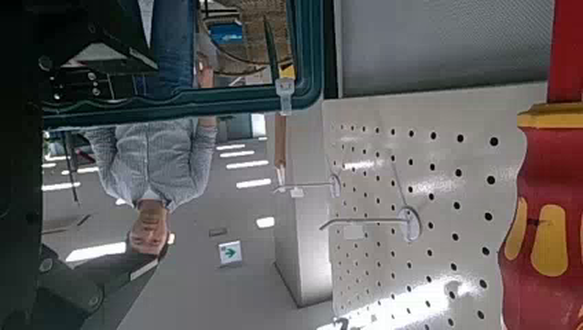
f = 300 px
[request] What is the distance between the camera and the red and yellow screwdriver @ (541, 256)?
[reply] 10.8 cm
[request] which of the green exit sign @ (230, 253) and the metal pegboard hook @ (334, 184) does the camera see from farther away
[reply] the green exit sign
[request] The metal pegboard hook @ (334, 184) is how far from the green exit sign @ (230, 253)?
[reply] 261.9 cm
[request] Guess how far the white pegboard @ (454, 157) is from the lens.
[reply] 25.0 cm
